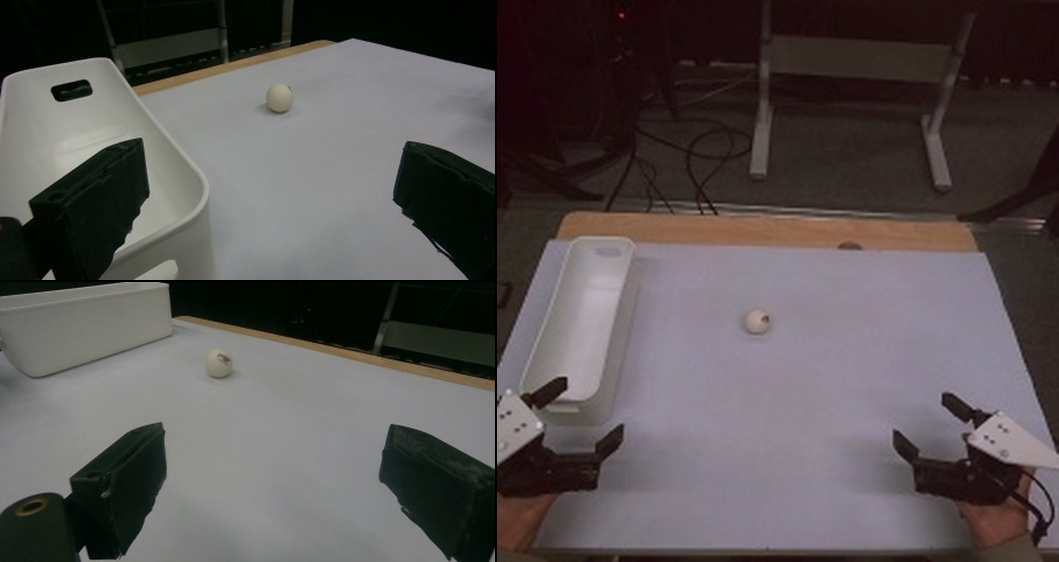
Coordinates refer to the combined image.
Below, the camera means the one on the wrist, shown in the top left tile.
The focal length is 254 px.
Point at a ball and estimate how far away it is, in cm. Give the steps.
Location: (279, 98)
Edge pixels: (280, 83), (280, 112)
Span in pixels = 112 − 83 = 29 px
Physical span ≈ 4.1 cm
Depth = focal length × physical span / span in pixels = 254 × 4.1 / 29 = 35.9 cm
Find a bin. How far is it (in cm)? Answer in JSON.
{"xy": [187, 169], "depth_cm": 14.6}
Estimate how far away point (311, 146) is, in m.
0.309
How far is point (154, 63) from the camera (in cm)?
185.9
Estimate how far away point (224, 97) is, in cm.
41.9
